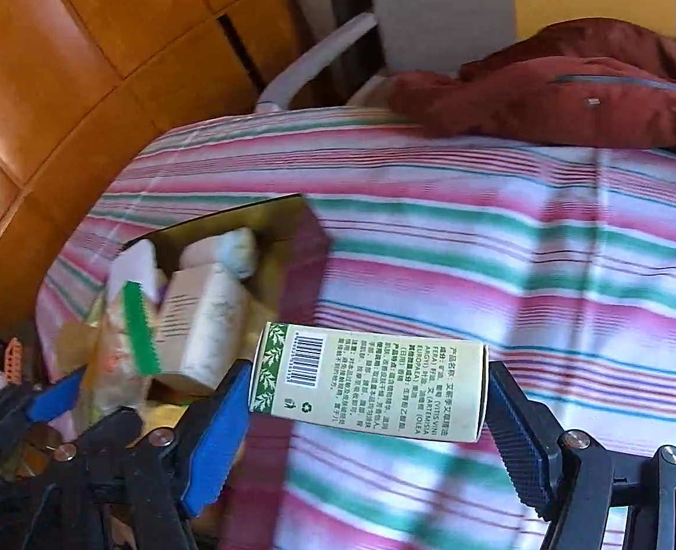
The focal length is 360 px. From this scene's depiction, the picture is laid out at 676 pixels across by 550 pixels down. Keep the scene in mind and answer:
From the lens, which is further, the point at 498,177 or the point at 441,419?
the point at 498,177

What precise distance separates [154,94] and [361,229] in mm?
925

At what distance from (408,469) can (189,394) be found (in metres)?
0.18

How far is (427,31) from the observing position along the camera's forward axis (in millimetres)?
736

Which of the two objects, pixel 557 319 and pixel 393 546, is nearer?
pixel 393 546

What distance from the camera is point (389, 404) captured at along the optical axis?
96 millimetres

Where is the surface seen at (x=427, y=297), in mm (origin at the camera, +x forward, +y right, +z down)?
(249, 63, 16)

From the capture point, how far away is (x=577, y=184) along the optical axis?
0.815 feet

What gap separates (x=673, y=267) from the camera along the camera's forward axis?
175 mm

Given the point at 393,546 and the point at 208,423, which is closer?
the point at 208,423

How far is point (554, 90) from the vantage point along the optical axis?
231 mm

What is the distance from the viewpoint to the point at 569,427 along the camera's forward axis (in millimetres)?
161

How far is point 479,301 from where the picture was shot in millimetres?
234

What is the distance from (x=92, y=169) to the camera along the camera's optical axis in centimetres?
77.8

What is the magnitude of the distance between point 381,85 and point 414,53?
13.9 centimetres

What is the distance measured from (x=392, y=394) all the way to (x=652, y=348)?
0.19m

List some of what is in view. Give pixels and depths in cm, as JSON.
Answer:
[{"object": "pale green-and-cream box", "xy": [375, 388], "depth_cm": 10.0}]

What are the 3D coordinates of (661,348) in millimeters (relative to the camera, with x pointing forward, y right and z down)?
(156, 203, 49)
